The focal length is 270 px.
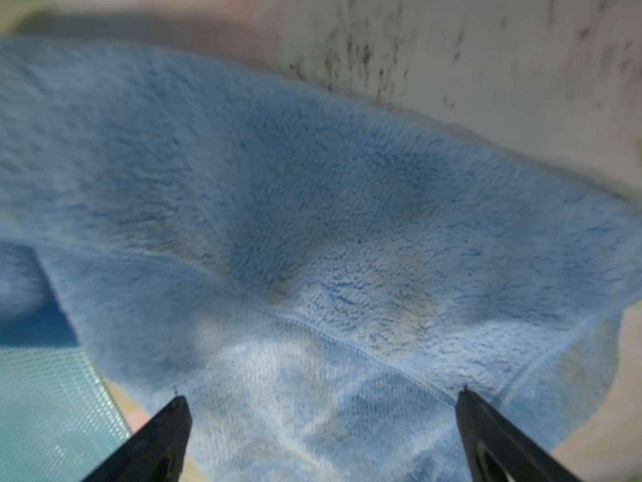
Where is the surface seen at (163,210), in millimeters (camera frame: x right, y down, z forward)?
(-51, -9, 86)

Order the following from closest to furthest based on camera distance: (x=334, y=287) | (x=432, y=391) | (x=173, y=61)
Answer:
1. (x=173, y=61)
2. (x=334, y=287)
3. (x=432, y=391)

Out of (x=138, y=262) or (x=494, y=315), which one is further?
(x=494, y=315)

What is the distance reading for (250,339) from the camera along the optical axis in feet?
0.367

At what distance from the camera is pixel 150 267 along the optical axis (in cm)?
9.1

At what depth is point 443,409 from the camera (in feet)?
0.426

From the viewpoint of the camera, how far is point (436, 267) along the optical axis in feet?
0.361

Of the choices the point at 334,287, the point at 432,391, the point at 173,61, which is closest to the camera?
the point at 173,61

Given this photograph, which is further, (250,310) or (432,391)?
(432,391)

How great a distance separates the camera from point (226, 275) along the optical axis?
0.097 metres

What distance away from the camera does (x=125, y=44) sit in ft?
0.254

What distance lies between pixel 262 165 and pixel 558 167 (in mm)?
109

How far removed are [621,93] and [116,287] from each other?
7.33 inches

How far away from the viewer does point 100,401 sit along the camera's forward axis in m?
0.135

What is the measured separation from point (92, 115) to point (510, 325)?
16.4 cm

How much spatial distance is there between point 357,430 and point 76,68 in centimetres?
16.9

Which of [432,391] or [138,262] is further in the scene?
[432,391]

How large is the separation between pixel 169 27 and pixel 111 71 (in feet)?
0.074

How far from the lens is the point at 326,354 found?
11.8cm

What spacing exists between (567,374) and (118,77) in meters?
0.215

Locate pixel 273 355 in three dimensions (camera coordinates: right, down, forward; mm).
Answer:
(-21, 46, 115)

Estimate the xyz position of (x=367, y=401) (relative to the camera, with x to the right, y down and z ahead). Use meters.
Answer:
(0.022, 0.071, 0.129)

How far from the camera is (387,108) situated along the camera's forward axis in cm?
9.5
